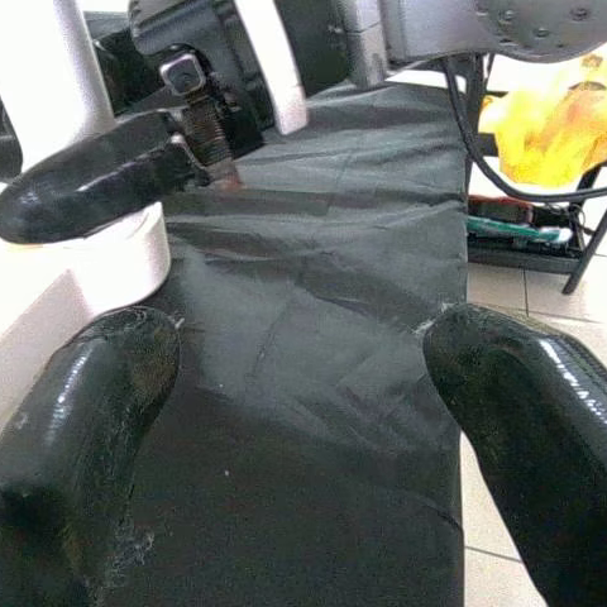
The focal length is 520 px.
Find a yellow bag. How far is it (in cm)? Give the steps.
Pixel: (554, 132)
Edges: (544, 87), (581, 174)
Apparent size = √((581 − 544)² + (174 − 87)²) = 95 px
Physical size ≈ 16.7 cm
Depth = focal length × physical size ÷ apparent size = 520 × 16.7 ÷ 95 = 91.4 cm
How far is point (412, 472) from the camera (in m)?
0.18
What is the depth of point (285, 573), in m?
0.16
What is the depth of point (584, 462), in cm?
6.0
